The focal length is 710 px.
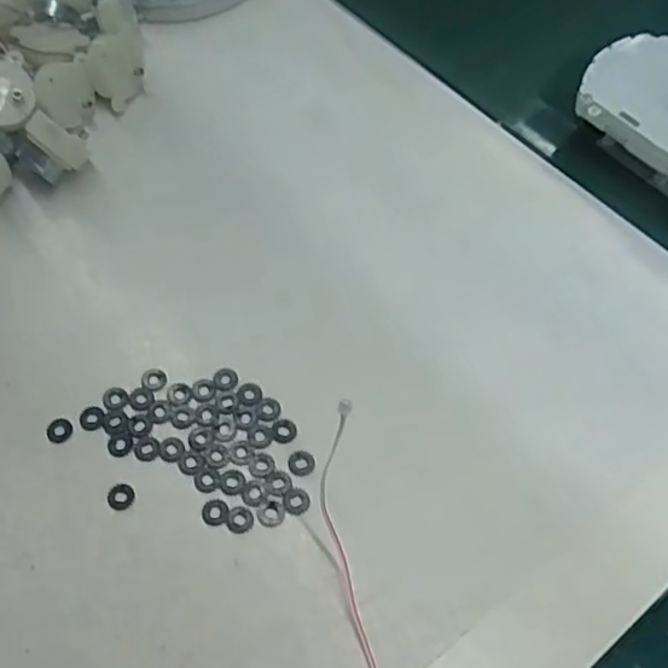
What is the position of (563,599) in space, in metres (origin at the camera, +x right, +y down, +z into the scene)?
(0.084, 0.098, 0.268)

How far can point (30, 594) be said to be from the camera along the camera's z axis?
0.252 meters

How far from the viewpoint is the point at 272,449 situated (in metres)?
0.288

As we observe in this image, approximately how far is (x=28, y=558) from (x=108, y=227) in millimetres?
168

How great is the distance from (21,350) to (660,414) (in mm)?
276

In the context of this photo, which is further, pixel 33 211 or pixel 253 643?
pixel 33 211

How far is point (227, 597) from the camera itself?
0.851 ft

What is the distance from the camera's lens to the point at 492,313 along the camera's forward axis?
33.0 centimetres

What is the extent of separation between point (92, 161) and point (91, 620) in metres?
0.223

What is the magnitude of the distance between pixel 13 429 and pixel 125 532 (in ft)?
0.220

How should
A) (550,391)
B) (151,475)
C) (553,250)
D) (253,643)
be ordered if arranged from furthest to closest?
1. (553,250)
2. (550,391)
3. (151,475)
4. (253,643)

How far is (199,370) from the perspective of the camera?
30.1cm

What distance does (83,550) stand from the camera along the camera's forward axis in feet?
0.863

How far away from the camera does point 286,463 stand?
0.286 m

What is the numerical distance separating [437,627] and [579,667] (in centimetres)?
5.0

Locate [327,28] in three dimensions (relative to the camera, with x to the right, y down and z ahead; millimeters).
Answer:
(-4, -174, 405)

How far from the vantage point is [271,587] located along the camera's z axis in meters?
0.262

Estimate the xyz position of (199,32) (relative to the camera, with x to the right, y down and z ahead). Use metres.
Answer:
(-0.080, -0.179, 0.415)

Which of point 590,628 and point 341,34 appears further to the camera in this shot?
point 341,34

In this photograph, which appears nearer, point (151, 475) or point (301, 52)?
point (151, 475)

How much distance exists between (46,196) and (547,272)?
0.249 metres

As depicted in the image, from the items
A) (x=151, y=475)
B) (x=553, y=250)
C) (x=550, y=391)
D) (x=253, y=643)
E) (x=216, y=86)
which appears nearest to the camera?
(x=253, y=643)

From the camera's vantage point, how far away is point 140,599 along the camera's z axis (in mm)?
255
